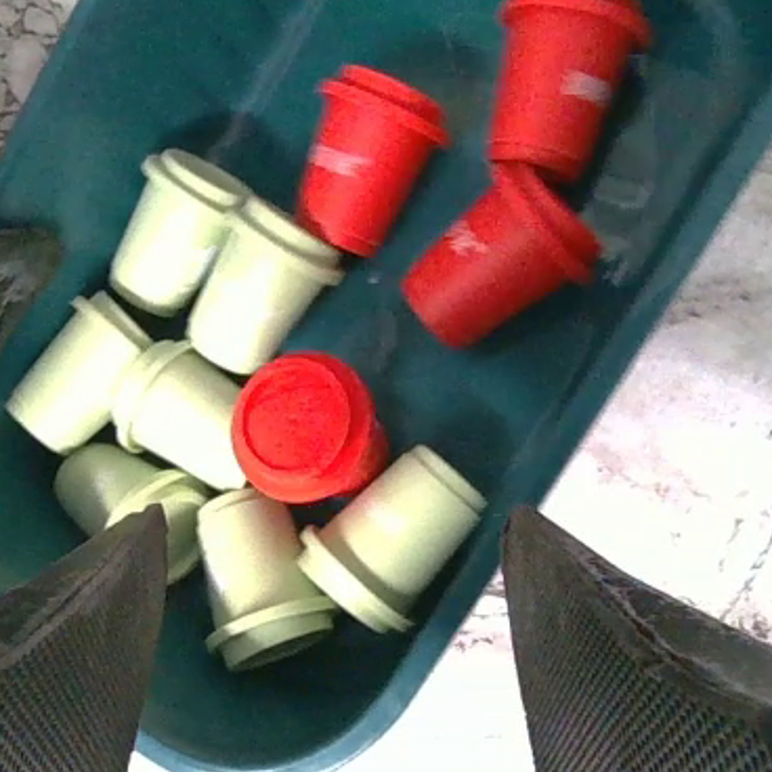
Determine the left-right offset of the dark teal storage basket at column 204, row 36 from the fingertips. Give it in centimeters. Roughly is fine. left: 4 centimeters
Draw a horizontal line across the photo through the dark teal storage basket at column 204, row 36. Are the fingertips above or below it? below
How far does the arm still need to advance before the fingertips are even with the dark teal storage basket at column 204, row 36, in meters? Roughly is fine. 0.16 meters
